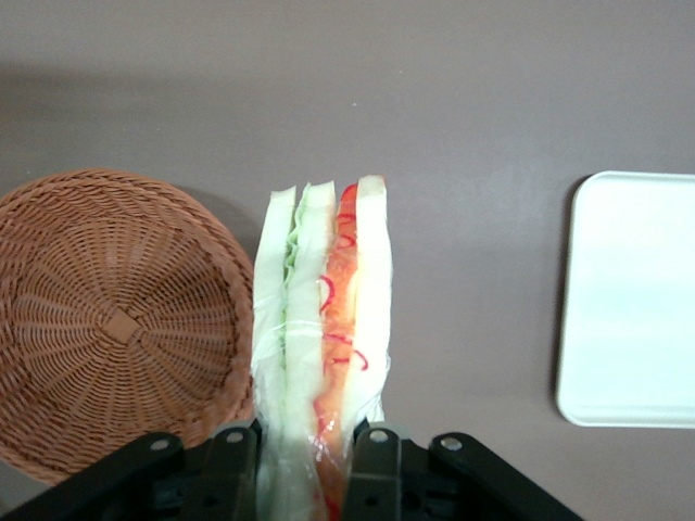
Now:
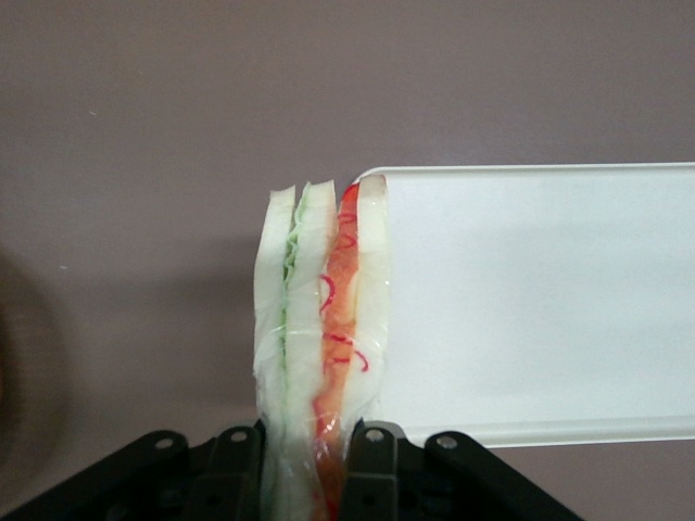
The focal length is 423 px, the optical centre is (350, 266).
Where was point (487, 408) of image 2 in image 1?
[673, 392]
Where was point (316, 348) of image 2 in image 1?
moved
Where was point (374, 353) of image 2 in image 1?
moved
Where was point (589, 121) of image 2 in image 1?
out of view
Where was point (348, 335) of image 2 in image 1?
moved
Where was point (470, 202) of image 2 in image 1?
[678, 207]
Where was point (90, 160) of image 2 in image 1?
[349, 145]
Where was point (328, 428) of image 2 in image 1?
moved
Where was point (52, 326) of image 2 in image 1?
hidden
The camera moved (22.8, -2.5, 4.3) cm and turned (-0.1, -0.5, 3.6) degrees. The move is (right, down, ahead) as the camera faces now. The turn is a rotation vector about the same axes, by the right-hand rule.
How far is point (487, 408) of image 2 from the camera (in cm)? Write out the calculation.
Same point in image 1: (673, 392)
Lens distortion: small
Corrected for the turn = (673, 392) rotated by (0.1, 0.5, -3.6) degrees = (686, 371)
Parallax in x = 686 - 487 = 199 px
Pixels from centre = 686 - 350 = 336 px
Depth = (focal length · move right - pixels from centre · move ahead) / parallax = (423 · 22.8 - 336 · 4.3) / 199 = (9644.4 - 1444.8) / 199 = 8199.6 / 199 = 41.2 cm
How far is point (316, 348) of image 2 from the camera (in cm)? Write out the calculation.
Same point in image 1: it moved, so can't triangulate
Estimated depth ≈ 12.0 cm
